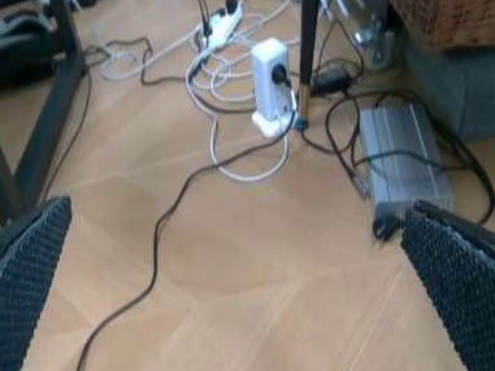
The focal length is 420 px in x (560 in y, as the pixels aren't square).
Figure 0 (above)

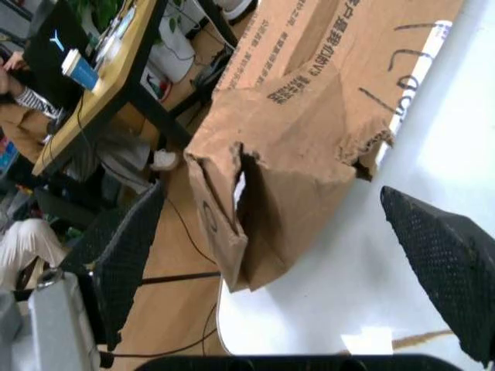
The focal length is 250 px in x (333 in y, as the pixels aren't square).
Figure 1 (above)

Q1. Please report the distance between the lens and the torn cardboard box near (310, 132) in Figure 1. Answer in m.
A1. approx. 0.12 m

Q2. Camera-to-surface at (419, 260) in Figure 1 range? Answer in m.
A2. approx. 0.09 m

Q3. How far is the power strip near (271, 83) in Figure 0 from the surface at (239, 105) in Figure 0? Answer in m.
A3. approx. 0.19 m

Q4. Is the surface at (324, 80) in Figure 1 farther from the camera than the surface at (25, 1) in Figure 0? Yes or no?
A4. no

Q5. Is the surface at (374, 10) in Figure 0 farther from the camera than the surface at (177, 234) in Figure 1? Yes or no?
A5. no

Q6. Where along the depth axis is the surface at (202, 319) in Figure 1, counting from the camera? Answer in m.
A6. approx. 1.23 m

